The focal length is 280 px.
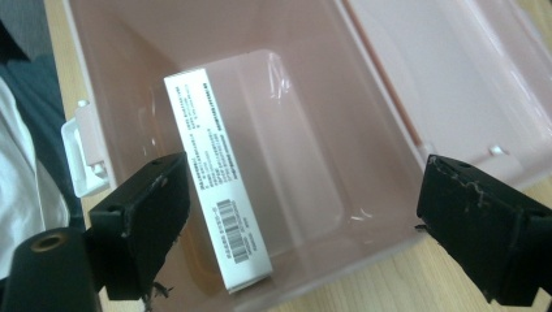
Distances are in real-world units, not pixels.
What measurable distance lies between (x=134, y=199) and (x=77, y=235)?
13 mm

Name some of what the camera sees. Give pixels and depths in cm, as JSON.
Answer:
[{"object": "white carton", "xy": [218, 195], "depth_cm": 17.1}, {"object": "hinged lid", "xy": [455, 72], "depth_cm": 21.0}, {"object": "open pink box", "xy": [391, 111], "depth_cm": 16.3}, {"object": "white latch", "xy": [77, 164], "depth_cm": 16.1}]

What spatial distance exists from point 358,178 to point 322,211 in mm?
53

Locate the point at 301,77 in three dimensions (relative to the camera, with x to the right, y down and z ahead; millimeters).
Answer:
(25, -77, 279)

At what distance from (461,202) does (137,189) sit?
8.5cm

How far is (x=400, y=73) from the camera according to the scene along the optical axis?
20.0 cm

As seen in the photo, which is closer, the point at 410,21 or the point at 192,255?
the point at 410,21

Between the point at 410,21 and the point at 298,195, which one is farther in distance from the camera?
the point at 298,195

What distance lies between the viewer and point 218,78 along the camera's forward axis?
0.293 metres

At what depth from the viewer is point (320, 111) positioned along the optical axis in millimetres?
262

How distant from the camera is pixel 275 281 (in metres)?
0.168

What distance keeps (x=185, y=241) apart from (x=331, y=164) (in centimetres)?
15.0

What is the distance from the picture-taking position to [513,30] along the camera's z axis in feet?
0.739

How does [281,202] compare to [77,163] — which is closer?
[77,163]

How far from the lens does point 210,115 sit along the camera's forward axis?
0.185 metres

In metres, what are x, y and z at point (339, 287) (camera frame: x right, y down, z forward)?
(0.058, 0.120, 0.255)

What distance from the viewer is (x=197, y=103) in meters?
0.186

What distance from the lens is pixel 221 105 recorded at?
0.286 metres
